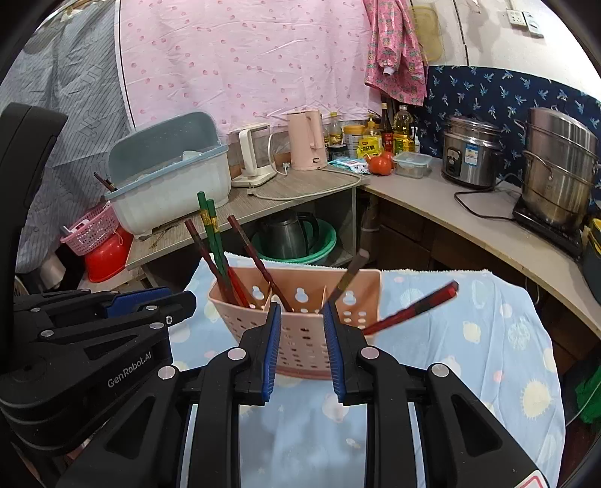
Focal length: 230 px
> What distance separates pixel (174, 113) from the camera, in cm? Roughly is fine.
66 cm
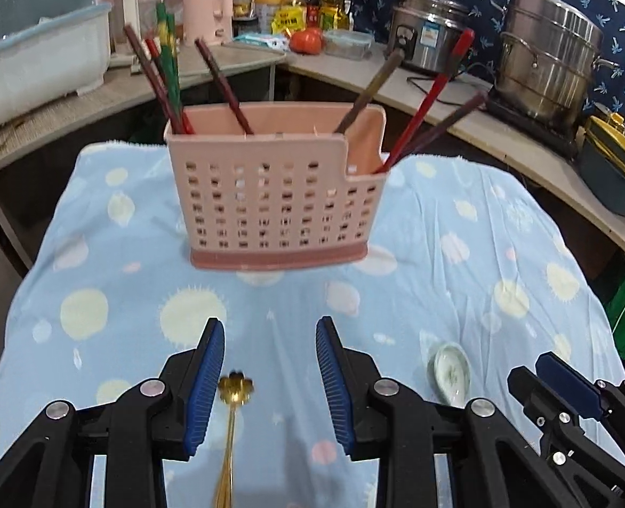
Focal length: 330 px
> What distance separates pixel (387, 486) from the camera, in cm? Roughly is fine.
5 cm
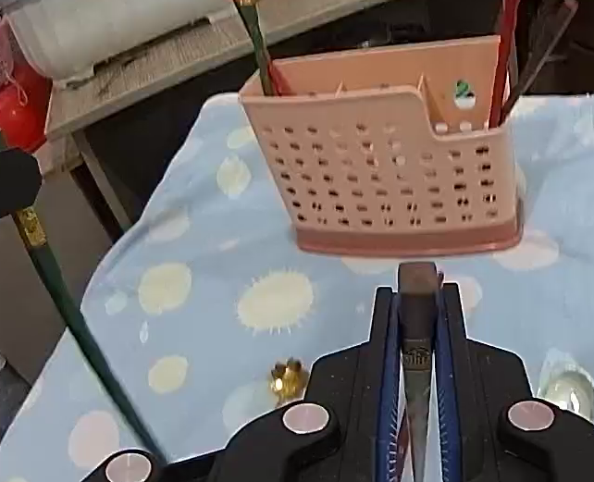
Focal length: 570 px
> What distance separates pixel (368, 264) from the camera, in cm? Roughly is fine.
45 cm
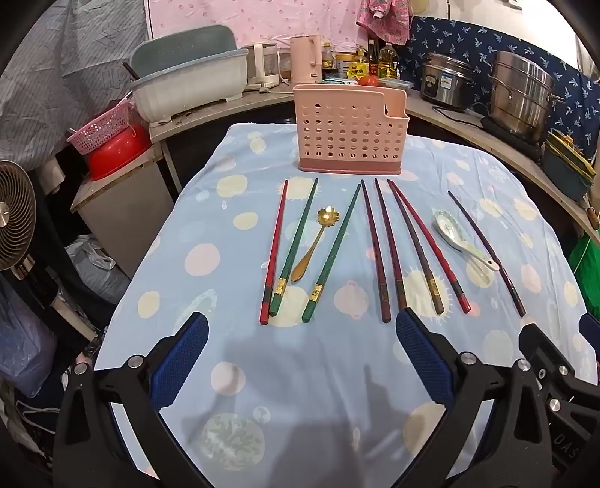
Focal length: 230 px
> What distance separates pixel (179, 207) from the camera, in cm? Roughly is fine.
34 cm
